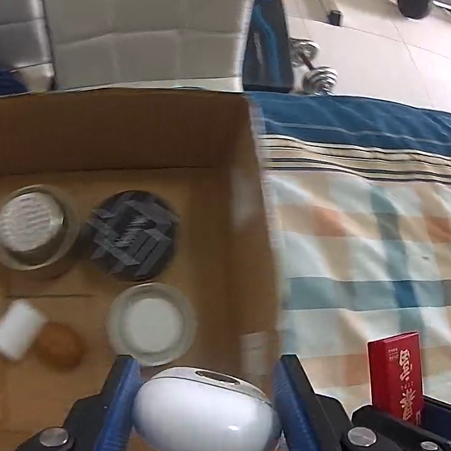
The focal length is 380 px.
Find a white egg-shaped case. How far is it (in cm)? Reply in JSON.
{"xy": [205, 423], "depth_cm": 9.5}
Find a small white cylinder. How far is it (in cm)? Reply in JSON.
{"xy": [15, 330], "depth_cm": 27.6}
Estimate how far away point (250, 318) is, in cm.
27.7
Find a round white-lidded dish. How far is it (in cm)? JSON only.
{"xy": [151, 327], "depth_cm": 28.9}
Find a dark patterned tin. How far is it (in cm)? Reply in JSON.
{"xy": [132, 240], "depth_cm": 29.9}
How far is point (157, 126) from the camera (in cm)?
29.0
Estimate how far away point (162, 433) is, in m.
0.095
